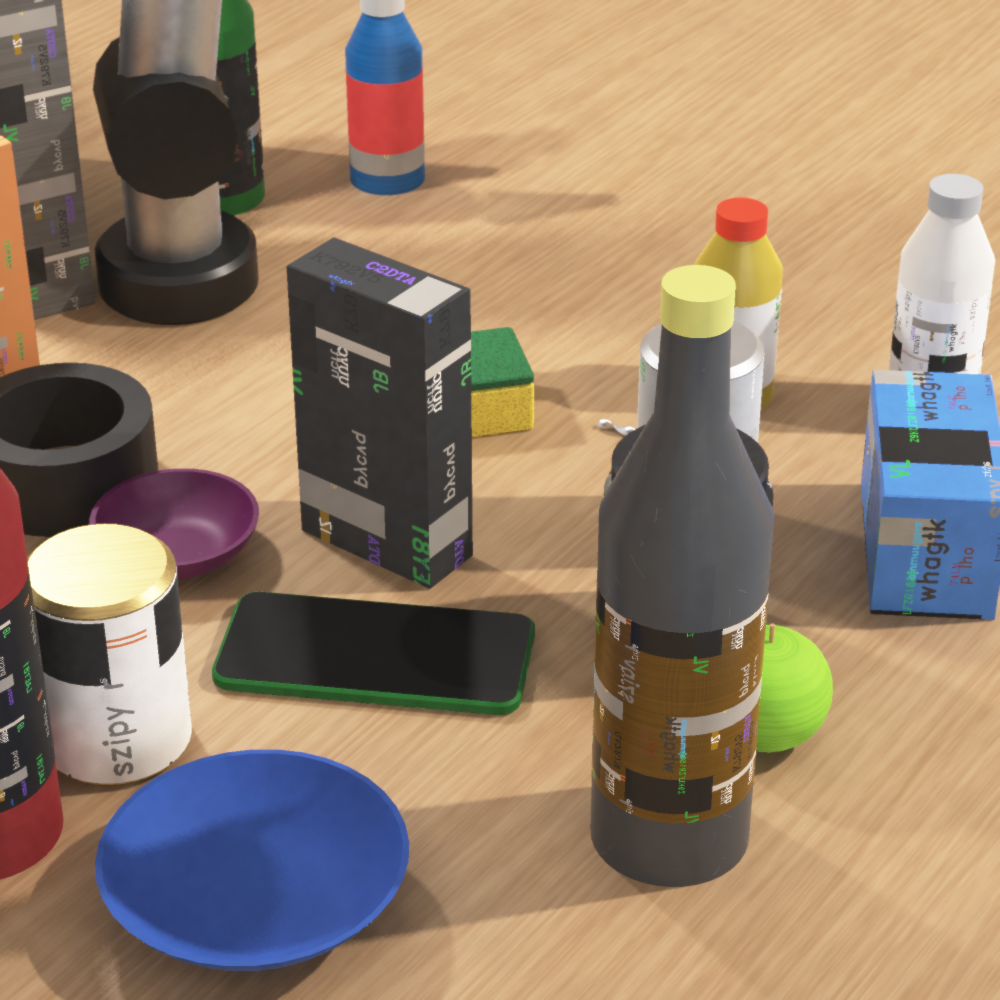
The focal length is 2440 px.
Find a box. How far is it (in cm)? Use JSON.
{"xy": [383, 409], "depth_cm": 127.6}
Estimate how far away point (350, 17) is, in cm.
193.9
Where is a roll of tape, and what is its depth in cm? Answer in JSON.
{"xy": [72, 420], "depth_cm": 142.8}
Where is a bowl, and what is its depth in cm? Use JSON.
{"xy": [252, 859], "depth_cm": 114.5}
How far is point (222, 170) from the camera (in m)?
1.503
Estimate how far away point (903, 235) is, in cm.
164.7
